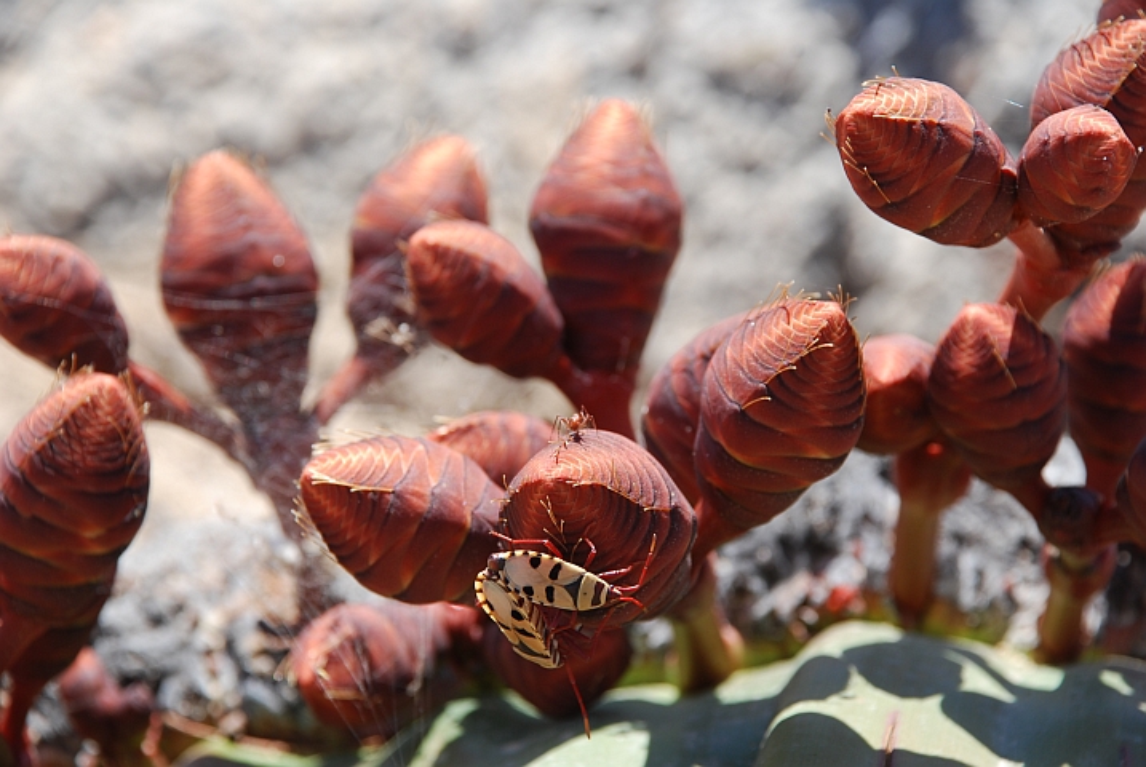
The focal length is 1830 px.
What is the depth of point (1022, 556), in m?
0.262
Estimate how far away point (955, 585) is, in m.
0.255
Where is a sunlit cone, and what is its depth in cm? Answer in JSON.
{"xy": [385, 261], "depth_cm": 25.3}
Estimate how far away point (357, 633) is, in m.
0.236
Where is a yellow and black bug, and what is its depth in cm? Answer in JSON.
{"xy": [561, 577], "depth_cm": 18.5}
